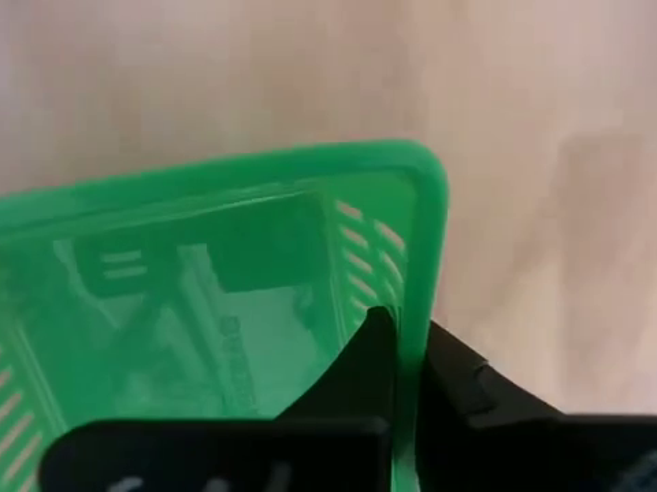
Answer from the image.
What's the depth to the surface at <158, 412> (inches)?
5.4
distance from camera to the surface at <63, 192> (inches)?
4.4
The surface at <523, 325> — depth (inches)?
6.1
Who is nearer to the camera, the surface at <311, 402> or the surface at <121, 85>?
surface at <311, 402>
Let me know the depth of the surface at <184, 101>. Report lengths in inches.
4.4
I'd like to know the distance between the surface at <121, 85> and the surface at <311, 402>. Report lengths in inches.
3.5
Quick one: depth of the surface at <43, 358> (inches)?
5.0
